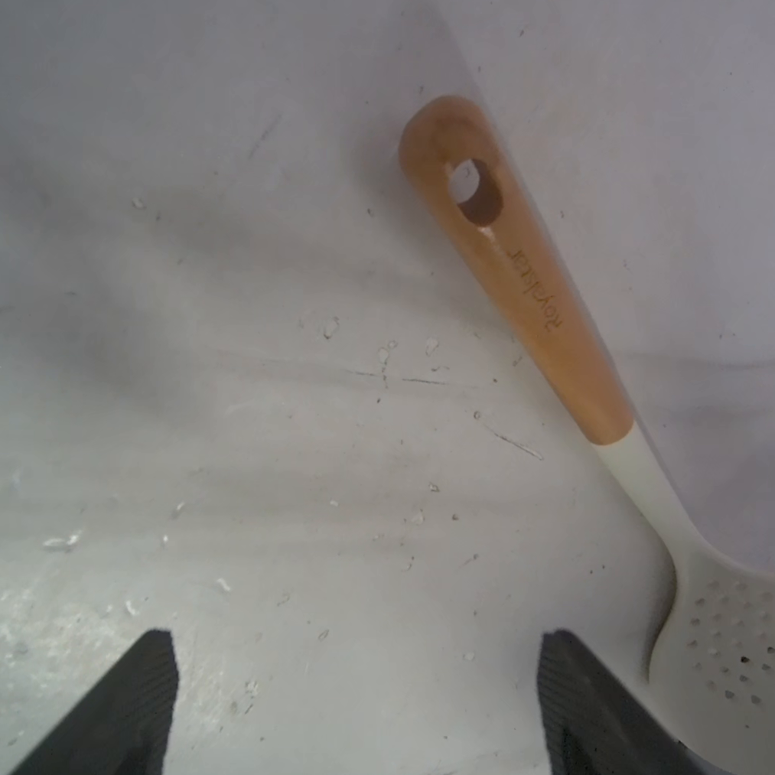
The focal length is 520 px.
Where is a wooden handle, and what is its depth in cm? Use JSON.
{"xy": [496, 232], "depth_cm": 12.9}
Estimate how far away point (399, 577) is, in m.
0.173
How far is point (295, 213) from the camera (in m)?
0.128
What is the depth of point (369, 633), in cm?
17.4
